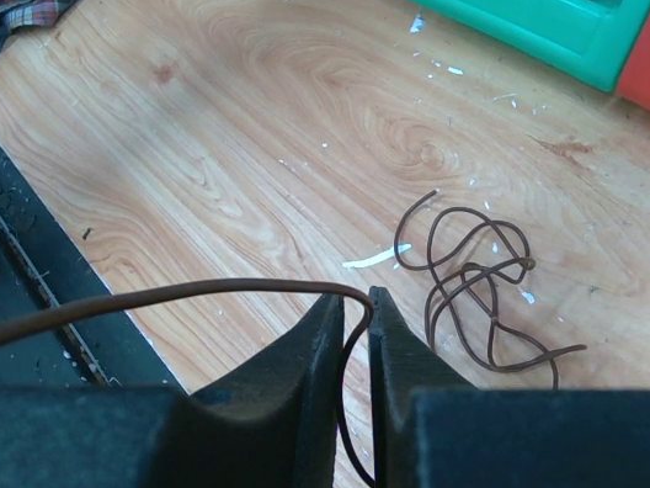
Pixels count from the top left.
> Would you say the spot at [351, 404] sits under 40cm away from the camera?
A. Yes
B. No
A
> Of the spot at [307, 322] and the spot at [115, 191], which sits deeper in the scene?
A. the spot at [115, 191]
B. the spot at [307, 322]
A
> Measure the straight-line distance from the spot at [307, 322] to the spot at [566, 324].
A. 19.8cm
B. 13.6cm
B
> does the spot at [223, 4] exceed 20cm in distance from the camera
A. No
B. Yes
B
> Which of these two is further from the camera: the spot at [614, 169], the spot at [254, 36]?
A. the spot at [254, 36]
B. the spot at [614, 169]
A
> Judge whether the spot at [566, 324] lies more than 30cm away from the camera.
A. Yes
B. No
B
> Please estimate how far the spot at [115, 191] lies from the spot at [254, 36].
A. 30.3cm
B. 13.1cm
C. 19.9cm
B
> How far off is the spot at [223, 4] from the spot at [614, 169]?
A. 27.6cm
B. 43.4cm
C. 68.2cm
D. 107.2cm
A
